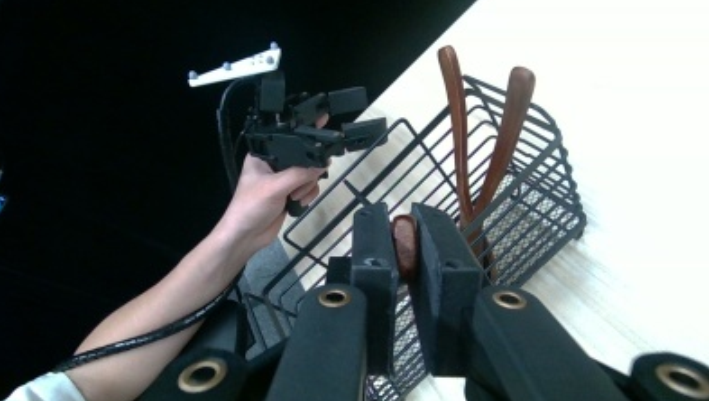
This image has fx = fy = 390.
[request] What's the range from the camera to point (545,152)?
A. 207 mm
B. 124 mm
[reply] A.
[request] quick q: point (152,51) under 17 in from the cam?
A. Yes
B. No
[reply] B.
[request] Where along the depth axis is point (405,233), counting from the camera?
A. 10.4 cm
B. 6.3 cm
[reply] A.
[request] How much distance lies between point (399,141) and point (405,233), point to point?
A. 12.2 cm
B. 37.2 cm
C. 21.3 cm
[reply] B.
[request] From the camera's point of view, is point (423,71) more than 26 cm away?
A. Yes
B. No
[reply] A.
